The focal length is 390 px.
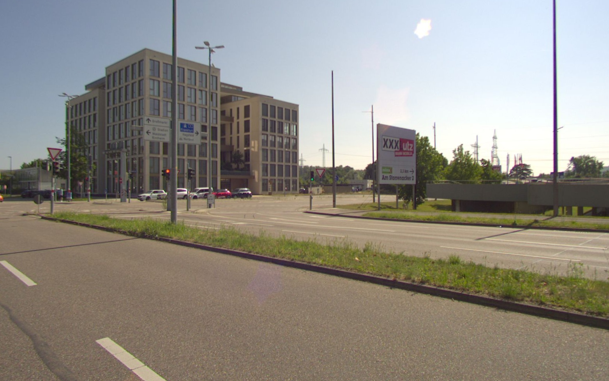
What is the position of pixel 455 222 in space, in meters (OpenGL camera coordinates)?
(7.07, -1.47, -18.79)

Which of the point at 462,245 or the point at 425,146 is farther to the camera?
the point at 425,146

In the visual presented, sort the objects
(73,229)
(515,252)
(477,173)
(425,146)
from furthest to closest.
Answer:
1. (477,173)
2. (425,146)
3. (73,229)
4. (515,252)

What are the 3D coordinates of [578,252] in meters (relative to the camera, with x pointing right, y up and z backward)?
(6.51, -1.41, -9.70)

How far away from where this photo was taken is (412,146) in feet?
102

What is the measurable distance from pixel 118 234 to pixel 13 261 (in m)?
4.42

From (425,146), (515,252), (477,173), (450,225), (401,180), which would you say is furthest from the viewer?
(477,173)

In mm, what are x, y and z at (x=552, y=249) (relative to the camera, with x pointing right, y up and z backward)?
(6138, -1415, -10070)

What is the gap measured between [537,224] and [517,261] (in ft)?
34.7

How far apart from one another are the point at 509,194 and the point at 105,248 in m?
29.0

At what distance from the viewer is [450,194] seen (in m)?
33.6

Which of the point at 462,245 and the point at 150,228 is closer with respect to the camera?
the point at 462,245

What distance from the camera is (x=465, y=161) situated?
53.1 m

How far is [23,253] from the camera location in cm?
896

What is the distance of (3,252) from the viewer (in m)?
9.25

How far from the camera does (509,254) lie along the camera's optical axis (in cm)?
929

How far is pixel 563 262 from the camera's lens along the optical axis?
8071 millimetres

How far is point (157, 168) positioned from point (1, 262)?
66.8 metres

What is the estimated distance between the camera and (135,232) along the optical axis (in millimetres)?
11834

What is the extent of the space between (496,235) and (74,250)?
13.0 meters

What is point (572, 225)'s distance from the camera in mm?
16021

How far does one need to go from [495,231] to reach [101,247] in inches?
553

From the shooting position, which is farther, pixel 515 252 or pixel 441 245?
pixel 441 245
